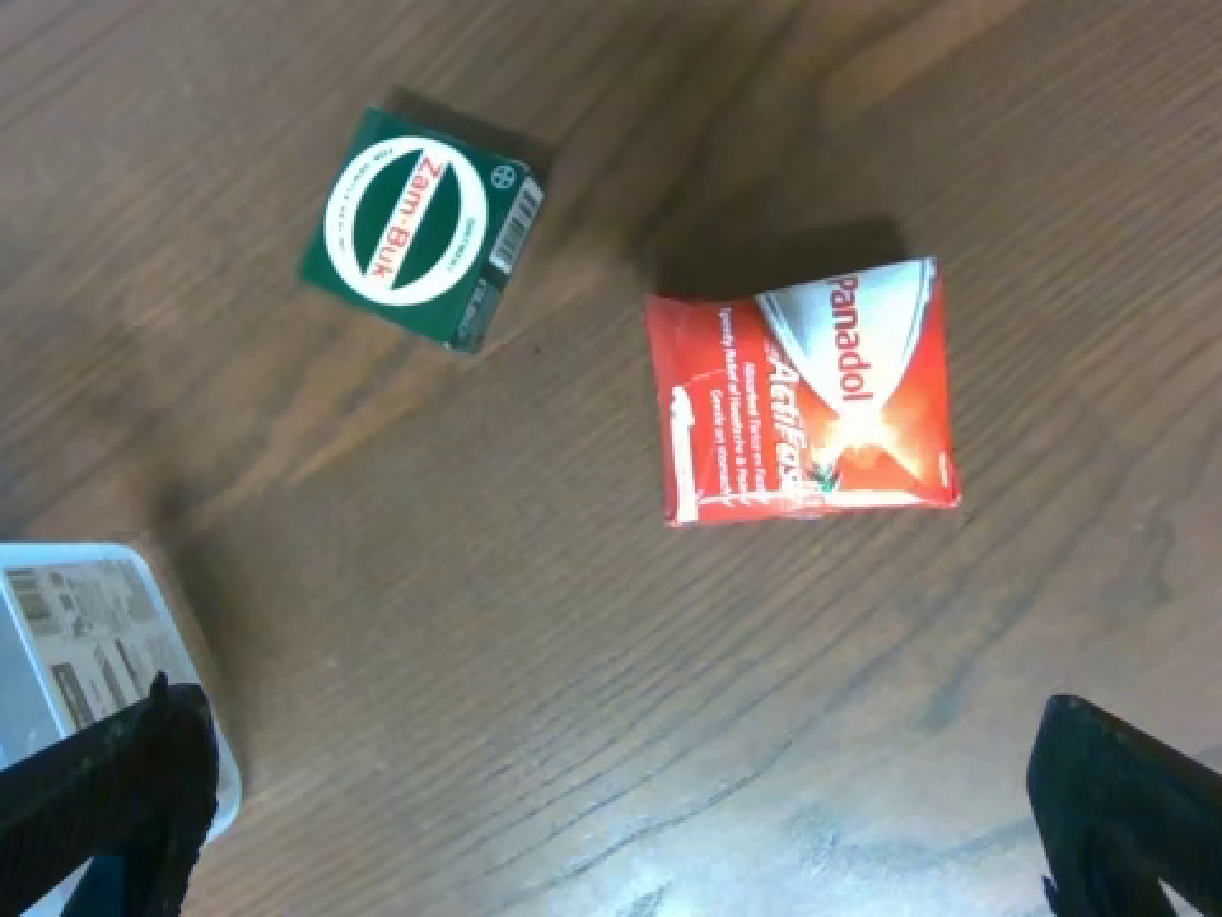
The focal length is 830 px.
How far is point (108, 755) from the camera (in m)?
0.08
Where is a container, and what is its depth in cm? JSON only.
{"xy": [31, 632], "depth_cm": 24.2}
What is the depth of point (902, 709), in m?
0.26
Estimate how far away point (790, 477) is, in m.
0.23
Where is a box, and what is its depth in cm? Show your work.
Pixel: (434, 205)
Endpoints: (331, 187), (513, 267)
Span in the image = √((513 - 331)² + (267 - 187)²) = 199 px
Real span ≈ 6.5 cm
Distance from the camera = focal length × real span / span in the image = 830 × 6.5 / 199 = 27.1 cm
